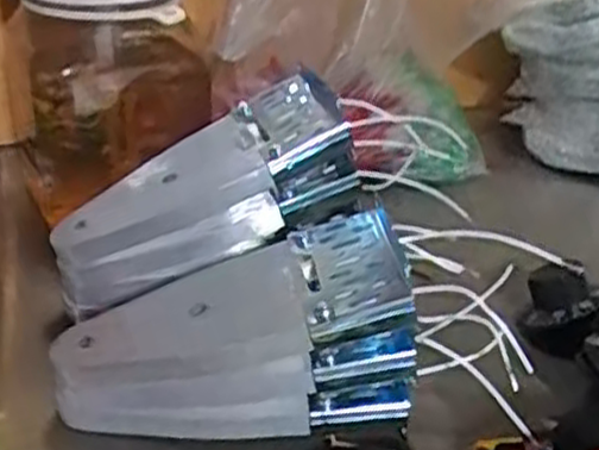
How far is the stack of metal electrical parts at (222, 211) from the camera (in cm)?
46.7
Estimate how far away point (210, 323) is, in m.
0.355
